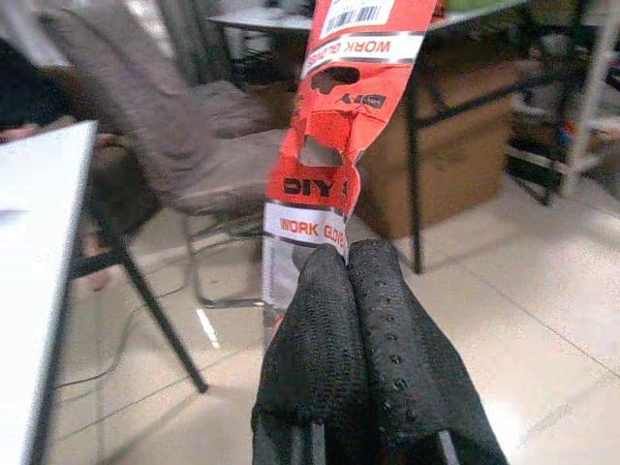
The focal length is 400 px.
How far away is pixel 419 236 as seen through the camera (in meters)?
1.095

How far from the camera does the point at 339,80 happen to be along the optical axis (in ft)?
0.378

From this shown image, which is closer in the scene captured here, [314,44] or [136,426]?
[314,44]

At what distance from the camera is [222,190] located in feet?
3.095

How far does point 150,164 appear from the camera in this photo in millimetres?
914

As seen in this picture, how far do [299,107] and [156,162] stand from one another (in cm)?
88.1

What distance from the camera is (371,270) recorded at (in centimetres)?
8.0

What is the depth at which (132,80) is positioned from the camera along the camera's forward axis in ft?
2.983

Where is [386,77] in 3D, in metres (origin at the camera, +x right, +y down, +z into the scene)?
(0.018, -0.040, 0.101)

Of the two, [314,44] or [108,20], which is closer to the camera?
[314,44]

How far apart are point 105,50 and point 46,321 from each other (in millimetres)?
807

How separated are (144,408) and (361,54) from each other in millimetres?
1064

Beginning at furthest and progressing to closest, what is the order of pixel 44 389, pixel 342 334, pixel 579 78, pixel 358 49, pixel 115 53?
pixel 579 78 > pixel 115 53 > pixel 44 389 > pixel 358 49 > pixel 342 334

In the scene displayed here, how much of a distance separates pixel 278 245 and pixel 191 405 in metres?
0.959

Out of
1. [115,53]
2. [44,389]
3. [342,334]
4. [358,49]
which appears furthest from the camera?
[115,53]

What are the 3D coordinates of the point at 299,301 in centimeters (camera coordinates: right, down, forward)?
(-0.3, 1.3, 7.4)

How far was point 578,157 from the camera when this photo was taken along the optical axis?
48.99 inches

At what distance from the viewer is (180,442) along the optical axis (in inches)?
34.47

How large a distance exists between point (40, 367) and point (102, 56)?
32.42 inches

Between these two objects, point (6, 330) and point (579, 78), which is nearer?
point (6, 330)

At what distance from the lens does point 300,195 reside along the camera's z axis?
11.8 cm

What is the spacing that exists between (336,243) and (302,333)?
1.74 inches

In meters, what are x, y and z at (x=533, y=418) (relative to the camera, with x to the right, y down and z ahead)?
(0.442, 0.376, 0.802)
